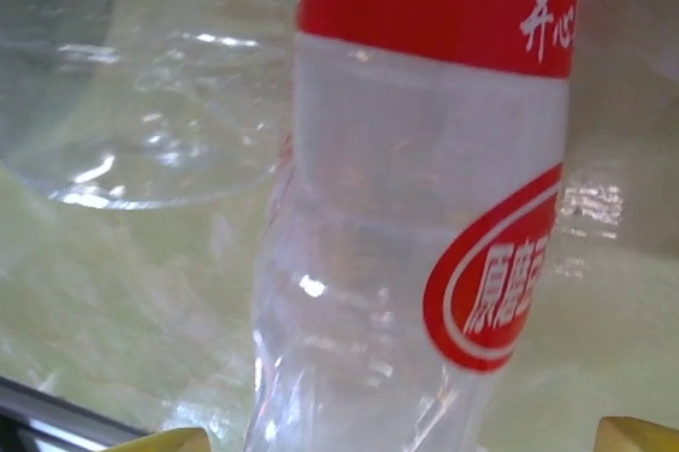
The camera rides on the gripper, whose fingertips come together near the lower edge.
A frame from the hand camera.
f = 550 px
gripper tip distance to the red-white-label bottle seen at (403, 248):
3.8 centimetres
